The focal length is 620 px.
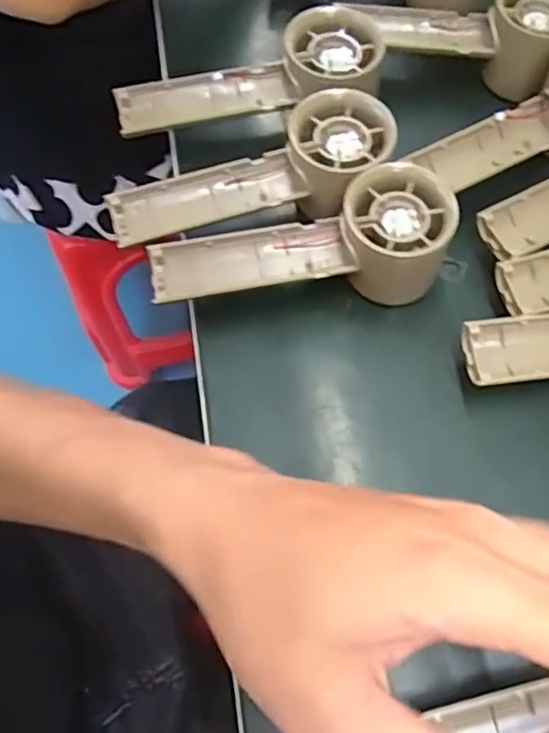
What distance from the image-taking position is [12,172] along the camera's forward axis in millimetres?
698

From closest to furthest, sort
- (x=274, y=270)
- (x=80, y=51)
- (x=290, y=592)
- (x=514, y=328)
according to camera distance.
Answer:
(x=290, y=592) < (x=514, y=328) < (x=274, y=270) < (x=80, y=51)

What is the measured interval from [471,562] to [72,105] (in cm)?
60.3

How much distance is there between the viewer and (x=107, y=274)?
0.88m

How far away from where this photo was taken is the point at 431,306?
342 millimetres

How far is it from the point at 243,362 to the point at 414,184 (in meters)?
0.14

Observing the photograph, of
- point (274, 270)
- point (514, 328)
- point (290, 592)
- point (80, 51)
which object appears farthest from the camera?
point (80, 51)

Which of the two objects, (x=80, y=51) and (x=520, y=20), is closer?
(x=520, y=20)

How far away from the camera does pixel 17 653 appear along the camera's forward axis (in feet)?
1.27

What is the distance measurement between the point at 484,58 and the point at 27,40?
0.39 m

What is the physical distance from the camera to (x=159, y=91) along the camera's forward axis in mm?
377

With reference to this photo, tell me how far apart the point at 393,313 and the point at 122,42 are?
384mm

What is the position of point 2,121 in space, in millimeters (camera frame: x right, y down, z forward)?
(-259, -243, 641)

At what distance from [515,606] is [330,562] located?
0.05 m

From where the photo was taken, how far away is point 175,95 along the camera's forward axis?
0.38m

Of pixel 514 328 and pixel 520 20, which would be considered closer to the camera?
pixel 514 328

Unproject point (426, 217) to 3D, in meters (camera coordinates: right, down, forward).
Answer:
(0.080, -0.078, 0.306)

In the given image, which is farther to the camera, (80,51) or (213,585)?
(80,51)

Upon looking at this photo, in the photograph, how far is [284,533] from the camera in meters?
0.17

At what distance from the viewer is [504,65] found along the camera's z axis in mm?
371

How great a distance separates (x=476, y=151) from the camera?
350mm

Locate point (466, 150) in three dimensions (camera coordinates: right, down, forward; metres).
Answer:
(0.117, -0.130, 0.350)
